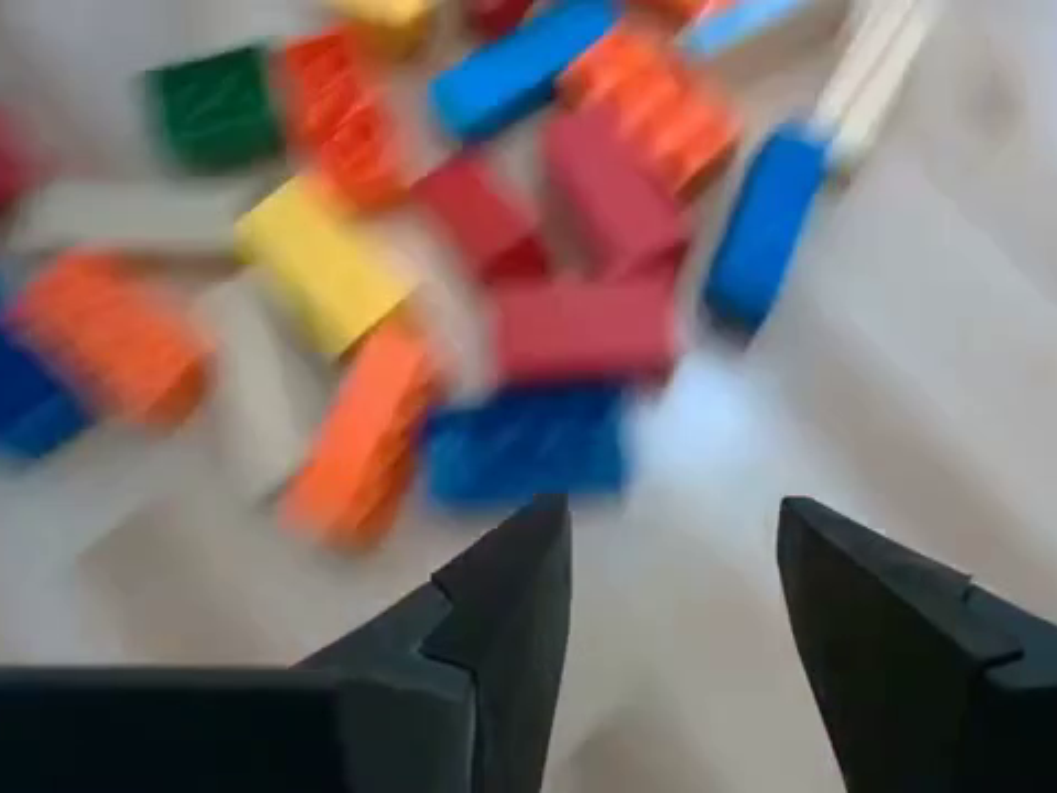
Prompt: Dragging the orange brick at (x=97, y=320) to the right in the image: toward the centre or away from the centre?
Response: toward the centre

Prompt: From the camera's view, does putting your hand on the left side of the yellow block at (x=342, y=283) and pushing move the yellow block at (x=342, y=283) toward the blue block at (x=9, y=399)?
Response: no

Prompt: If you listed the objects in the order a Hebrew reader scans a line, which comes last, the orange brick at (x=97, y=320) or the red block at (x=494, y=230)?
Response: the orange brick

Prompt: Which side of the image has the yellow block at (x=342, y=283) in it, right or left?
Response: left

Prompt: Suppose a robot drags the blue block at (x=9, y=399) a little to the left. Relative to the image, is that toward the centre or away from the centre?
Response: away from the centre

